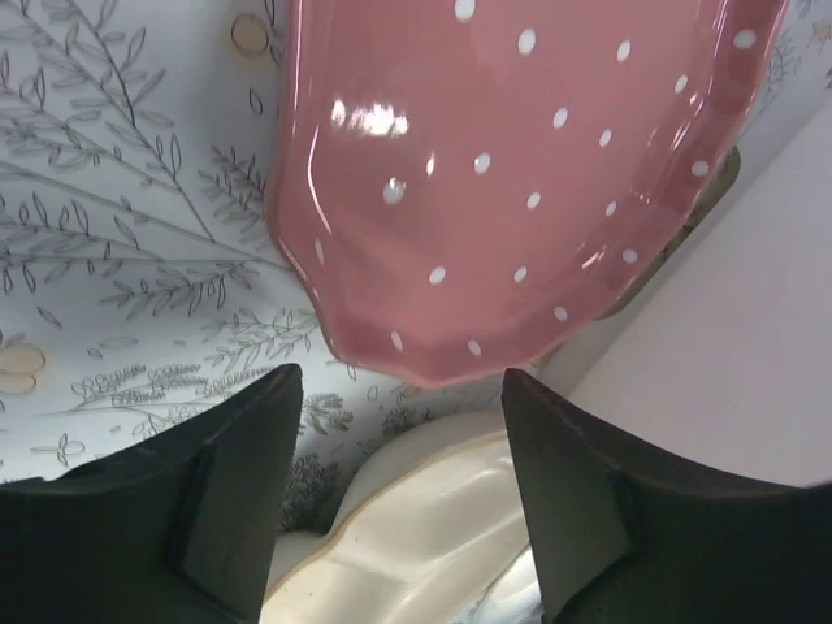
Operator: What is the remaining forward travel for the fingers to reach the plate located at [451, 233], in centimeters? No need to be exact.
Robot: That'd be 5 cm.
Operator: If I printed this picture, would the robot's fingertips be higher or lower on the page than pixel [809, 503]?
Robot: In the picture, the robot's fingertips appear higher than pixel [809, 503].
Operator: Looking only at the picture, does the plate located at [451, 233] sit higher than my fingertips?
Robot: Yes.
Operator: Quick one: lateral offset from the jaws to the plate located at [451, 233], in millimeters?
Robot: That's 16 mm to the right.
